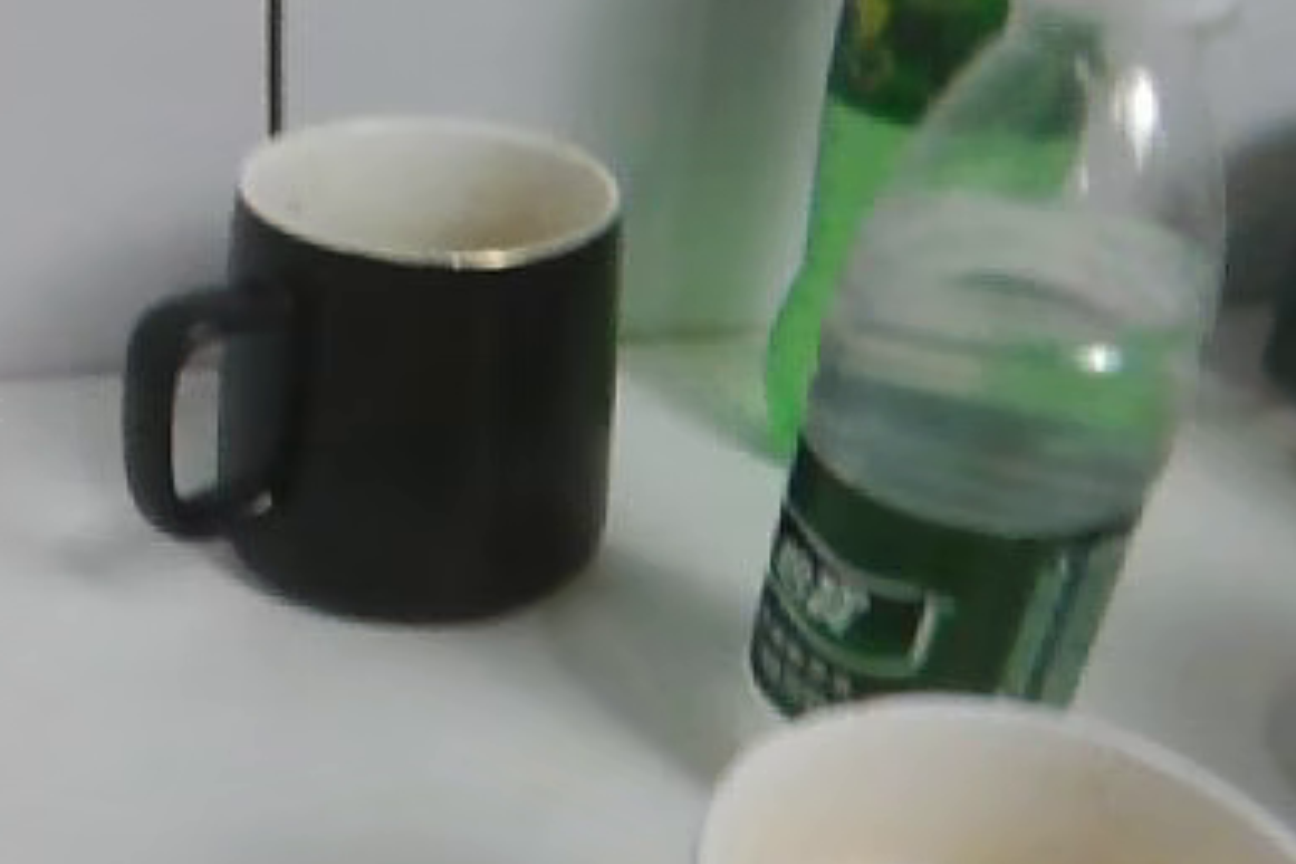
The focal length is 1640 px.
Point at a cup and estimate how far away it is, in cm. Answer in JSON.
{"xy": [413, 323], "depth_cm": 31.8}
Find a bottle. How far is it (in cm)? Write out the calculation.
Pixel: (1029, 289)
Edges: (850, 258), (1201, 346)
Size in the image = √((1201 − 850)² + (346 − 258)²) = 362 px
Actual size ≈ 5.5 cm
Depth = focal length × actual size / size in the image = 1640 × 5.5 / 362 = 24.9 cm
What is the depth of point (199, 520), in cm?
34.1
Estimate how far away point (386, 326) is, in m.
0.320
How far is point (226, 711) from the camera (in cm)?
33.0
